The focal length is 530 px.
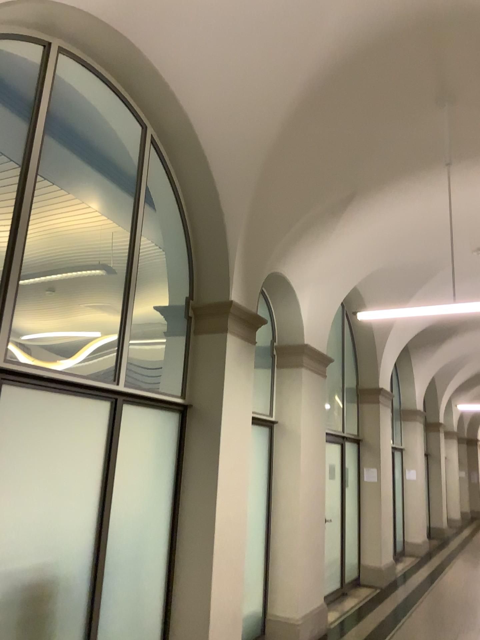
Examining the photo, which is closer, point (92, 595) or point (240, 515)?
point (92, 595)

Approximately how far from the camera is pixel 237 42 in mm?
3646

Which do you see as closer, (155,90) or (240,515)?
(155,90)

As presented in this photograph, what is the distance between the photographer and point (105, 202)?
3.74 m

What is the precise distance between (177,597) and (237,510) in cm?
79

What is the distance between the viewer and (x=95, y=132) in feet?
14.9

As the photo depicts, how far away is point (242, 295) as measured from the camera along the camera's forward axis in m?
4.68

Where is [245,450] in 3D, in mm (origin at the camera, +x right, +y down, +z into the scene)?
(51, 1171, 4547)

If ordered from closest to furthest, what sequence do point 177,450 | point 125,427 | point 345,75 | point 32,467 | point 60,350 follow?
1. point 32,467
2. point 60,350
3. point 125,427
4. point 345,75
5. point 177,450

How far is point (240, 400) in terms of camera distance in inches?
179

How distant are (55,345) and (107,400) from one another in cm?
59

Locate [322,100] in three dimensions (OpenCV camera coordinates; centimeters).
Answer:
(65, -165, 412)

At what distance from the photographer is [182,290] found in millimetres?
4777

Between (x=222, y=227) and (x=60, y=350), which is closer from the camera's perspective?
(x=60, y=350)

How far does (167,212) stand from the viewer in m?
4.54

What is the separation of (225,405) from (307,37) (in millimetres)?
2790

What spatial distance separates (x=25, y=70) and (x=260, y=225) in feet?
7.14

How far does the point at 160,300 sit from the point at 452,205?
2.50 metres

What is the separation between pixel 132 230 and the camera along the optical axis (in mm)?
3969

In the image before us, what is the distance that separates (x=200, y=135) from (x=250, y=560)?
360 cm

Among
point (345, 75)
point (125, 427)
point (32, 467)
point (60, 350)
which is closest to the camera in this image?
point (32, 467)

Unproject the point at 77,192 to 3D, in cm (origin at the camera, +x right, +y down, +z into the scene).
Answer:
(-105, -79, 347)

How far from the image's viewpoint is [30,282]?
302cm
